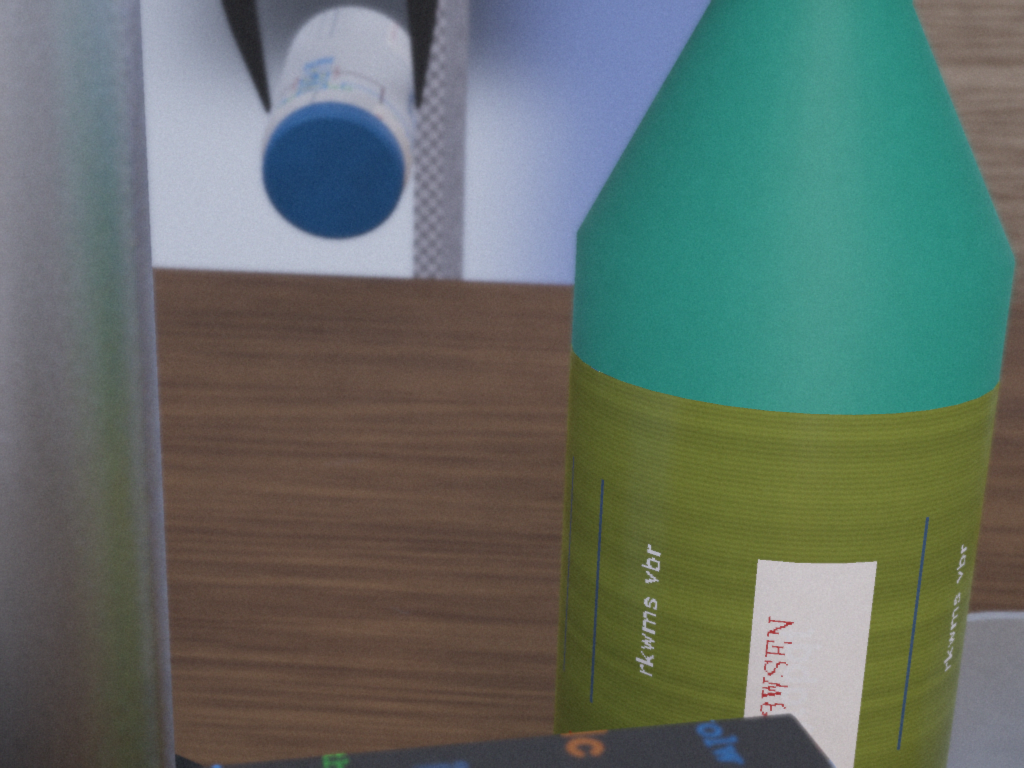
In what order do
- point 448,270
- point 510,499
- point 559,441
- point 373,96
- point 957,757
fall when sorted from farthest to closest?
point 448,270, point 373,96, point 559,441, point 510,499, point 957,757

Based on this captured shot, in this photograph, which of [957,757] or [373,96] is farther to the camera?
[373,96]

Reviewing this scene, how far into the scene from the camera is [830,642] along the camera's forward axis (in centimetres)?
16.9

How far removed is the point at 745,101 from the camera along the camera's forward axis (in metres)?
0.16

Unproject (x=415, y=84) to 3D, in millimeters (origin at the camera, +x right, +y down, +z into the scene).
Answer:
(-46, -143, 631)

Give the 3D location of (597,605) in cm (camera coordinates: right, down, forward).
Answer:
(1.2, 3.1, 18.3)

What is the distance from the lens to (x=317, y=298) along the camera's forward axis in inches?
25.56

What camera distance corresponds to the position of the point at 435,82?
5.000 feet

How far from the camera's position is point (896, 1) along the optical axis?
0.17 metres

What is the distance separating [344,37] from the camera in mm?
637

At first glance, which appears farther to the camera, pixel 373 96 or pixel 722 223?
pixel 373 96

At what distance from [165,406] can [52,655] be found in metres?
0.34

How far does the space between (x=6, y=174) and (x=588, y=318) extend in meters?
0.08

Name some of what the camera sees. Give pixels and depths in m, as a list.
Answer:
- jar (341,126): 0.575 m

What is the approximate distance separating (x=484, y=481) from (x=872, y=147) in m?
0.26

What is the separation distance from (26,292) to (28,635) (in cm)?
3.7

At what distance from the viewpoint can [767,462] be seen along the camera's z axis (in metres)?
0.16

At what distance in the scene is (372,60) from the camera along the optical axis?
0.62 meters
